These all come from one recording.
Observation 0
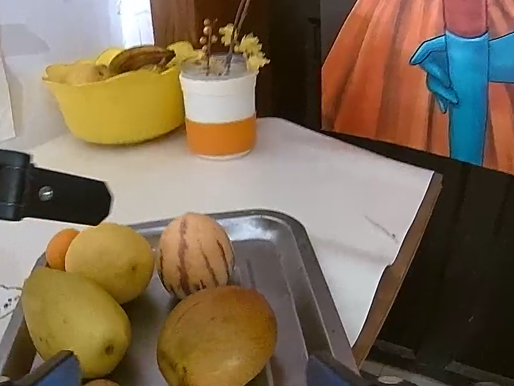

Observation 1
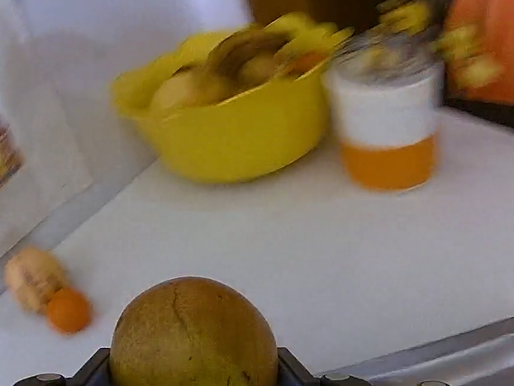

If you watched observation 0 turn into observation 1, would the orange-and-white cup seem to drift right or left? right
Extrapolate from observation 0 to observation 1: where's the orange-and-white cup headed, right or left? right
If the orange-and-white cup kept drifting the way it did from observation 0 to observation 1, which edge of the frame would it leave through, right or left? right
